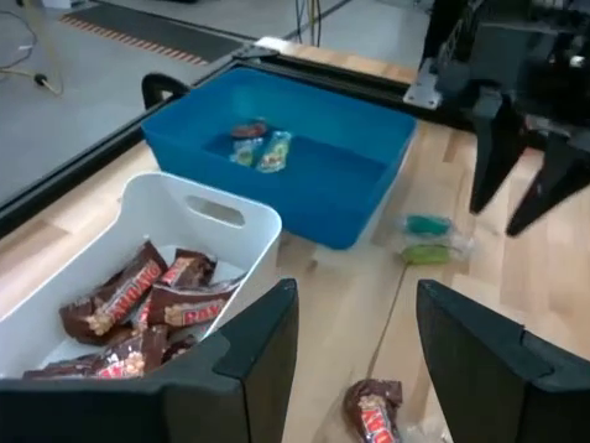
From the camera's view, which side of the dark brown-red candy bar at (372, 397) faces away from the dark brown candy bar at (191, 271), right or left, so a sideways reach there won't hit the dark brown candy bar at (191, 271)?
Answer: right
If pixels are streamed from the bottom row upward, does the dark brown-red candy bar at (372, 397) arrive before the dark brown candy bar at (191, 271)?
Answer: yes
If the image were flipped horizontally, which would be further left, the dark brown candy bar at (191, 271) or the dark brown-red candy bar at (372, 397)?
Answer: the dark brown-red candy bar
Pushing it away from the image centre, which direction does the white bin at (183, 214) go: right or left?
Answer: left
